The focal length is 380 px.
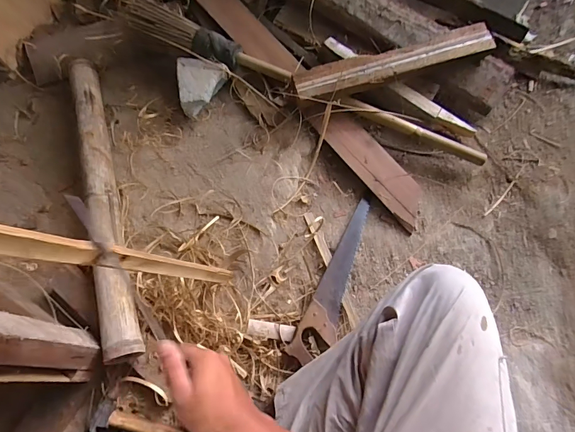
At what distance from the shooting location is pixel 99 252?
41.5 cm

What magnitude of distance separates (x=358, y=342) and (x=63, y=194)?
72.0 centimetres

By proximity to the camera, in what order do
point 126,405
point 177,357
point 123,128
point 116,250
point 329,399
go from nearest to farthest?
point 177,357
point 116,250
point 329,399
point 126,405
point 123,128

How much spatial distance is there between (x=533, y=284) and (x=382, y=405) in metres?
0.487

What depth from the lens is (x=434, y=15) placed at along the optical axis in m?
0.894

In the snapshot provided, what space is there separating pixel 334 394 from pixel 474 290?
23.6 cm

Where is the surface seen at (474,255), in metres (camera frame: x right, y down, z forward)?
(0.387, 0.083, 0.783)

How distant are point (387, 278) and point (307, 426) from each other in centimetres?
33.8

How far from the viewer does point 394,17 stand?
0.878 meters

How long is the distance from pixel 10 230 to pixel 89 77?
2.328ft

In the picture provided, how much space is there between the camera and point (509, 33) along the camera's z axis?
0.892 m

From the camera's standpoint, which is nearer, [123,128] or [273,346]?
[273,346]

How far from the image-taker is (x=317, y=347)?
713 mm

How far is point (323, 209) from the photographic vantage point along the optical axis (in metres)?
0.833

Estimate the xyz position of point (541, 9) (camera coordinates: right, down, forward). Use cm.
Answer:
(67.5, -54.8, 100.2)

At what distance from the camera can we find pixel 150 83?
0.924m

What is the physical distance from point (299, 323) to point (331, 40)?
64.1 cm

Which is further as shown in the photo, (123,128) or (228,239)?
(123,128)

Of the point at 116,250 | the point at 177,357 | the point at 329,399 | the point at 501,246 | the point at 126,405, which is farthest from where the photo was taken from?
the point at 501,246

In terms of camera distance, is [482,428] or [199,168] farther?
[199,168]

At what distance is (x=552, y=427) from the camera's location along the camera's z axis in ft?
2.186

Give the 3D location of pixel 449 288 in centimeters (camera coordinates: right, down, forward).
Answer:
(21.1, 9.4, 49.3)

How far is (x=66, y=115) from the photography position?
0.914 m
